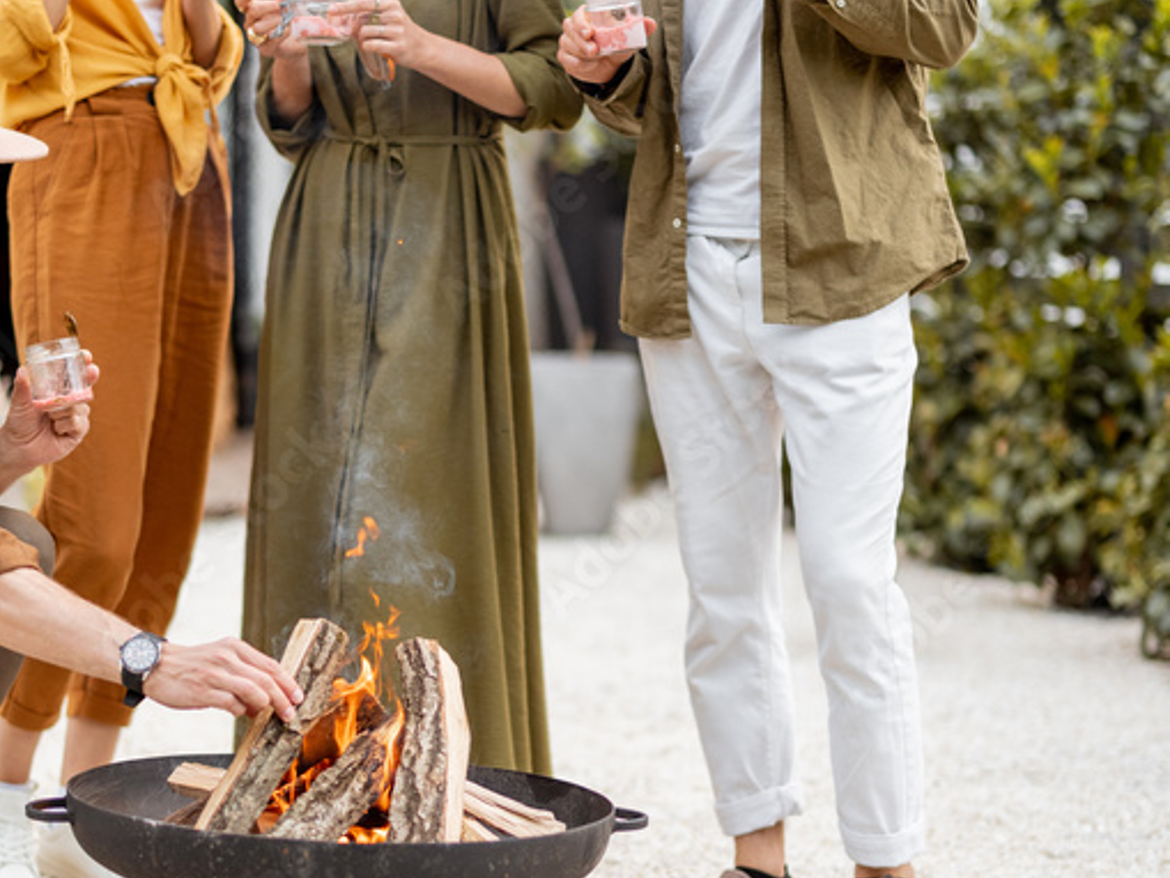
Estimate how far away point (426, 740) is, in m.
3.230
